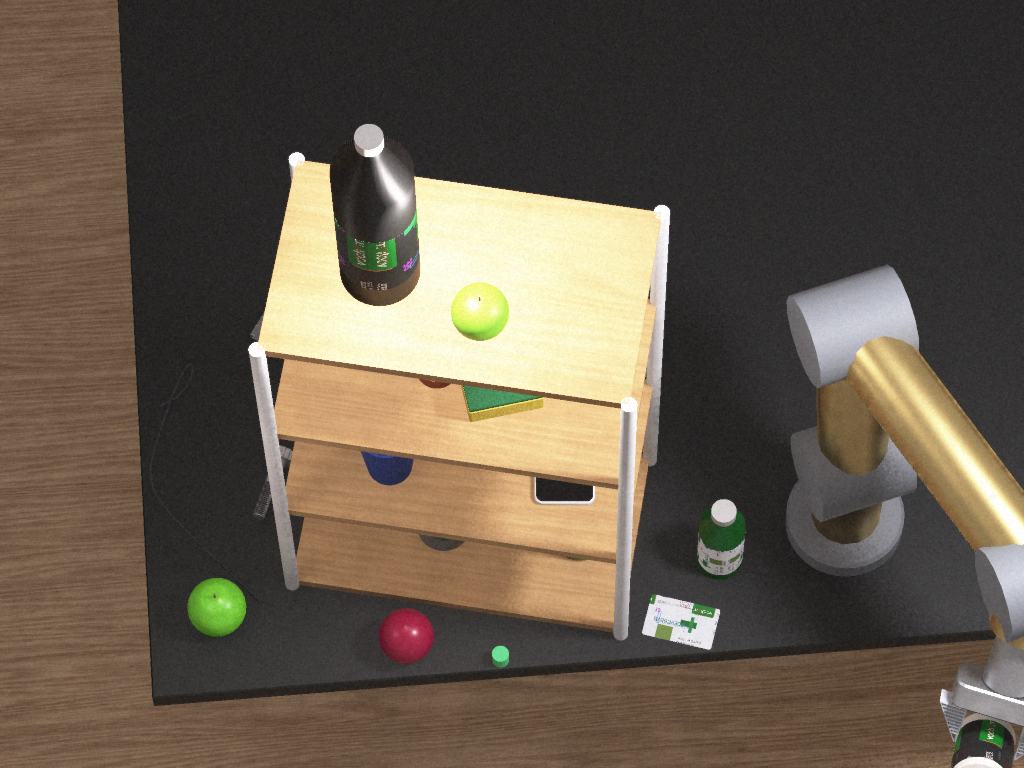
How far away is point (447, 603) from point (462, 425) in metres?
0.45

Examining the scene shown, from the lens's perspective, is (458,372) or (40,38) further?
(40,38)

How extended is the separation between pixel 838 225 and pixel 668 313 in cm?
24.9

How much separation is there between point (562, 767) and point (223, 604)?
813mm

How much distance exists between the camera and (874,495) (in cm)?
509.1

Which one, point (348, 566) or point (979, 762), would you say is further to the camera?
point (348, 566)

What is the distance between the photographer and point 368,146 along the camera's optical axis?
4.39 meters

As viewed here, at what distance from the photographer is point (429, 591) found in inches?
206.58

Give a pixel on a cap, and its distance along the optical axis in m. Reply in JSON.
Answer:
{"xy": [500, 656], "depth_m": 5.204}

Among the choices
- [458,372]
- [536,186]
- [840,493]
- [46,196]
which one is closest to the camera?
[458,372]

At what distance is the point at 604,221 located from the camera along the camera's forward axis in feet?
15.43

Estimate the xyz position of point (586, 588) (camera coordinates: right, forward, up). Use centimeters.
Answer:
(9.1, 524.7, -24.9)

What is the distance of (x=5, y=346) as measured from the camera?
610.7cm

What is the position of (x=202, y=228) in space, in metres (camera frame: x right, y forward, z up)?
(-0.392, 5.468, 0.197)

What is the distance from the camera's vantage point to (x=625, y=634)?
17.127 feet

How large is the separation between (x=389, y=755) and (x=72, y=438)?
0.65m

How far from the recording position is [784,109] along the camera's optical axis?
18.141 feet

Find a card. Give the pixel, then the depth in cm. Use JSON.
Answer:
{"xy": [681, 622], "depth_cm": 524.1}

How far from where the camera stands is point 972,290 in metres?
5.42
